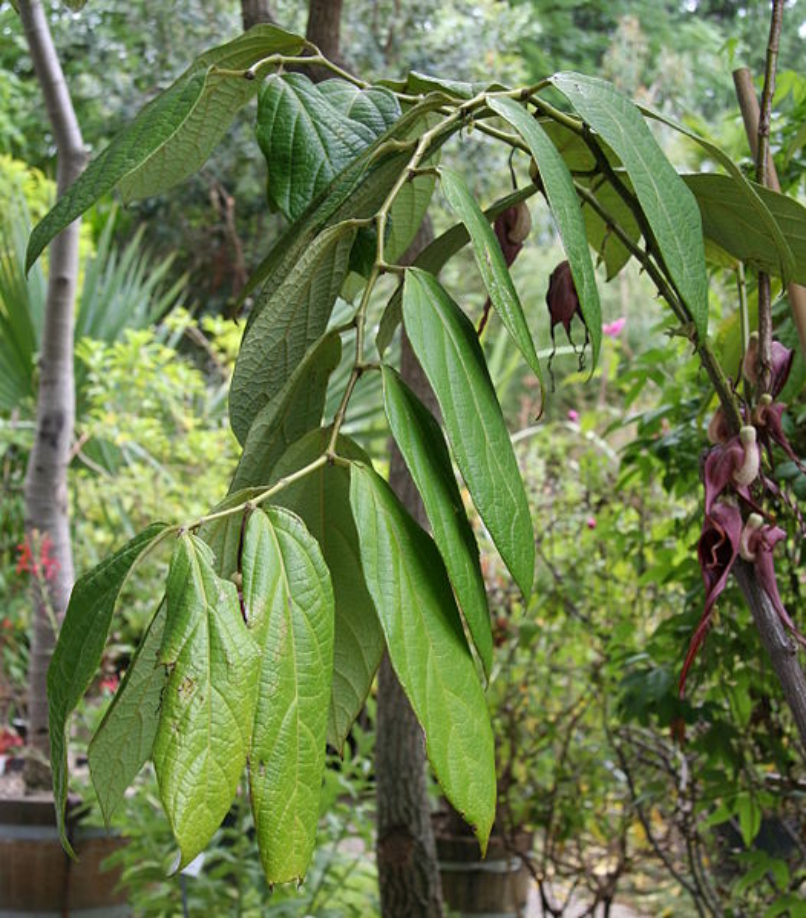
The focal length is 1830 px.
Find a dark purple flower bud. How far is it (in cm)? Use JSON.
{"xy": [714, 567], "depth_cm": 97.0}
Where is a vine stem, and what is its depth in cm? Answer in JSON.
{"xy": [676, 308], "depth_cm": 106.4}
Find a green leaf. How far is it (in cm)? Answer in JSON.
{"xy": [426, 649], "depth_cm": 80.5}
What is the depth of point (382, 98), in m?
1.071
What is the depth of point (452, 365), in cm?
85.7
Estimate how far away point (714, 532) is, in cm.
96.4
